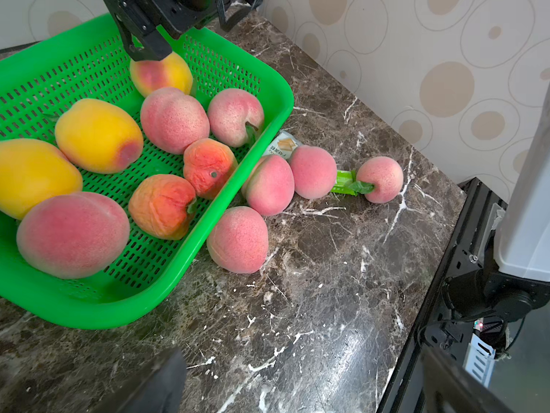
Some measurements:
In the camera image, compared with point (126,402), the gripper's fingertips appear higher.
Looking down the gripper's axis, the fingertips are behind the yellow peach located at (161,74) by 32.8 cm.
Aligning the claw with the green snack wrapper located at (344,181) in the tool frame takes 7.7 cm to the right and 5.4 cm down.
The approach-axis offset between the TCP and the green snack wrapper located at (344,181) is 35.4 cm.
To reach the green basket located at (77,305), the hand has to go left.
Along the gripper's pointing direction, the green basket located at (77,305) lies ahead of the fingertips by 7.8 cm.
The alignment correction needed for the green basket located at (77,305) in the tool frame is 17.1 cm to the left and 5.3 cm down.
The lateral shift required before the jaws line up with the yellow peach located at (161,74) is 19.4 cm to the left.
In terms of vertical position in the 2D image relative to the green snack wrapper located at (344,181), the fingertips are further down.
